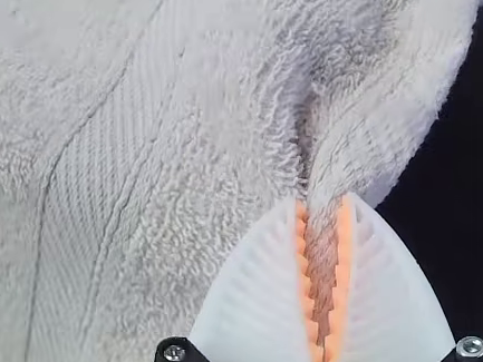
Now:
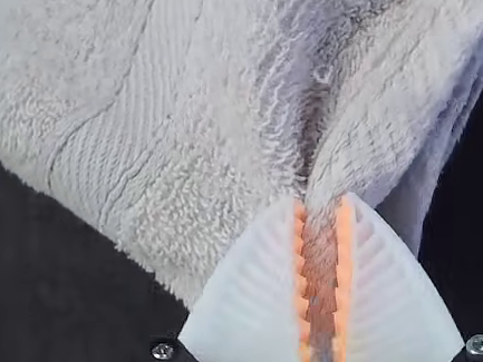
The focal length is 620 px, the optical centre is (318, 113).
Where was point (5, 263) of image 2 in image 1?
out of view
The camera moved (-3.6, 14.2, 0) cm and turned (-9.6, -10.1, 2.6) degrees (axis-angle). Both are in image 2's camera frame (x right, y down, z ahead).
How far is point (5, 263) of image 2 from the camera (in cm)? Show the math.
In image 1: out of view, so can't triangulate
Estimated depth: about 16.8 cm
